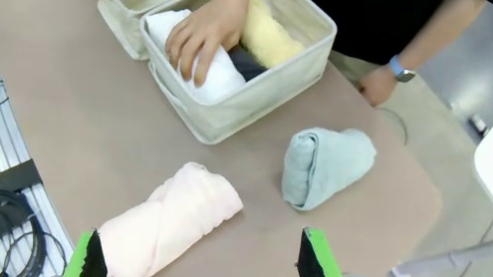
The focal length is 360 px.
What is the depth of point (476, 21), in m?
1.962
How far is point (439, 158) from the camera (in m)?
1.563
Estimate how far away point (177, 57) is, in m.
0.550
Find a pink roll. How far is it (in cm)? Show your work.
Pixel: (170, 224)
Edge pixels: (147, 200), (185, 251)
Size in pixels = √((185 - 147)² + (251 - 200)²) = 64 px
Real size ≈ 9.4 cm
Distance = focal length × real size / size in pixels = 360 × 9.4 / 64 = 52.9 cm
